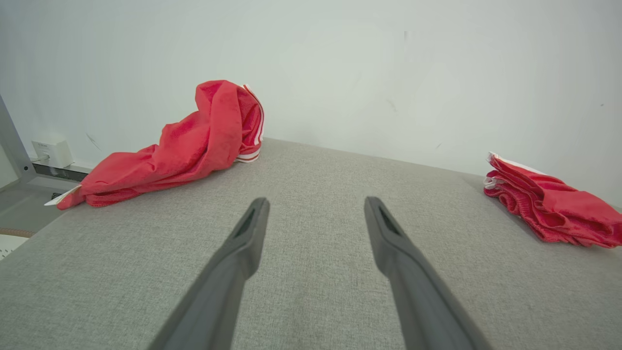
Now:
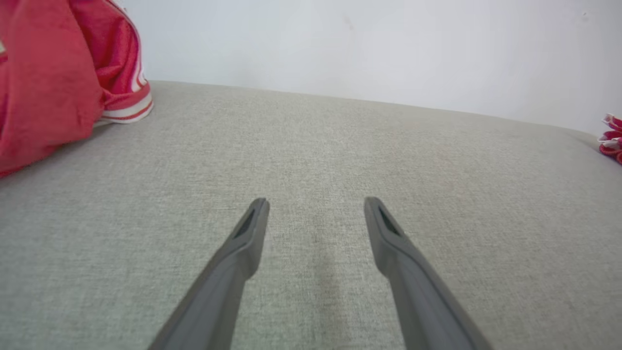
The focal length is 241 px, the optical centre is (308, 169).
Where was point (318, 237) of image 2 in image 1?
[362, 238]
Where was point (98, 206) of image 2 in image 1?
[242, 205]
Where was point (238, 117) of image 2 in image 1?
[311, 165]
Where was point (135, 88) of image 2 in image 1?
[256, 143]
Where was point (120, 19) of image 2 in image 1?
[256, 104]
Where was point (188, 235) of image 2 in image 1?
[291, 225]
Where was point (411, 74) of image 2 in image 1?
[442, 142]
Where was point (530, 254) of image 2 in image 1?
[505, 272]
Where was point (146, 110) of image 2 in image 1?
[257, 156]
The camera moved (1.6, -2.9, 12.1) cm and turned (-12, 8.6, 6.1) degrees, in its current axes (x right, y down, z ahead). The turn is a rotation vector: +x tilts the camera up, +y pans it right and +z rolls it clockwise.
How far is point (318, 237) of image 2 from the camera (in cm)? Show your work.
Same point in image 1: (362, 238)
Lens distortion: small
Corrected for the turn = (362, 238) rotated by (12, -8.6, -6.1) degrees = (328, 181)
Disparity in y = 181 − 237 = -56 px
Pixels from centre = 181 − 169 = 12 px
Depth = (focal length × move down − pixels from centre × move ahead) ÷ disparity = (241 × (-2.9) − 12 × 12.1) ÷ (-56) = (-698.9 − 145.2) ÷ (-56) = -844.1 ÷ (-56) = 15.1 cm
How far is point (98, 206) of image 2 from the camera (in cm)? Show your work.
Same point in image 1: (242, 205)
Lens distortion: too large to triangulate
Estimated depth ≈ 14.7 cm
